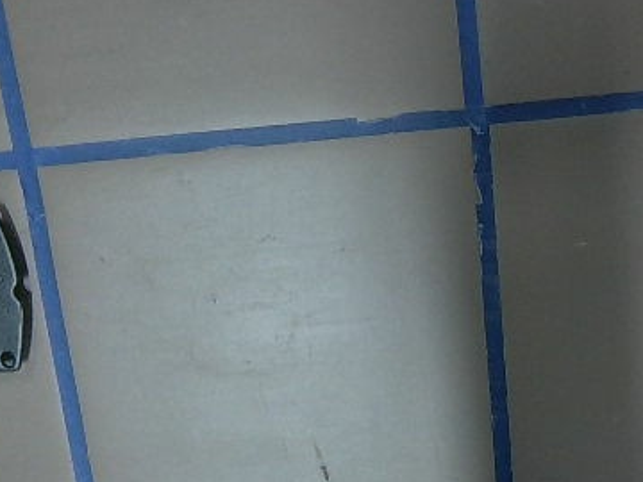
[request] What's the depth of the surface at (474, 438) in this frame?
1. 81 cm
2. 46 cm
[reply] 2.
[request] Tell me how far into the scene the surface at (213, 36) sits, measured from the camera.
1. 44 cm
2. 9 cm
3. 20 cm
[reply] 1.
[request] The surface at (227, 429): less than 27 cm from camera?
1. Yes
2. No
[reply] 2.
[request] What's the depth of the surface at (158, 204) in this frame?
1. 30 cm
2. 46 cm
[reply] 2.
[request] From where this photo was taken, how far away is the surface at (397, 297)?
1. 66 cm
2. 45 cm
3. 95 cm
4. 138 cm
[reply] 2.
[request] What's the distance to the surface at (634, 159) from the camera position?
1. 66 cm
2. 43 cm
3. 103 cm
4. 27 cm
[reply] 2.
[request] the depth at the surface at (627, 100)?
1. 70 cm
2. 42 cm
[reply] 2.
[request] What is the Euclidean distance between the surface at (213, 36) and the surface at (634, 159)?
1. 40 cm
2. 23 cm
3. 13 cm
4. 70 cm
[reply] 2.
